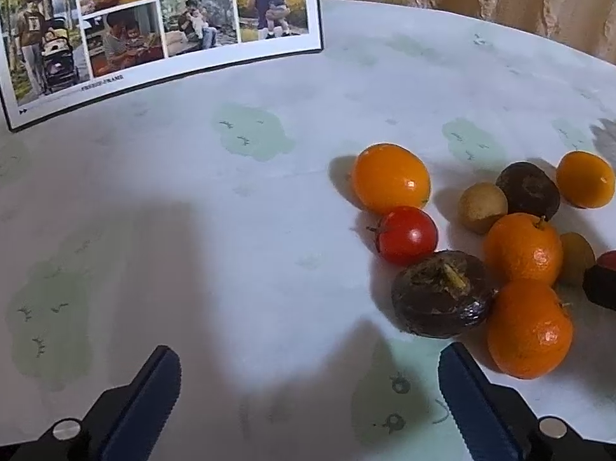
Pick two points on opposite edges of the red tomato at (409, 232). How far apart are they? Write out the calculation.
Real size ≈ 2.8 cm
Edges: (377, 249), (433, 221)
Apparent size = √((433 - 377)² + (249 - 221)²) = 63 px
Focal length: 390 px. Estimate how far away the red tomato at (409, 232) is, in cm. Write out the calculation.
Depth = focal length × real size / apparent size = 390 × 2.8 / 63 = 17.3 cm
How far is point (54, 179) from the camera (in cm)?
20.6
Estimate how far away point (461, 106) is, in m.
0.288
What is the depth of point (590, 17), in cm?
61.3
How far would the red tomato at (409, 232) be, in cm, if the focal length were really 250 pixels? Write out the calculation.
Depth = focal length × real size / apparent size = 250 × 2.8 / 63 = 11.1 cm
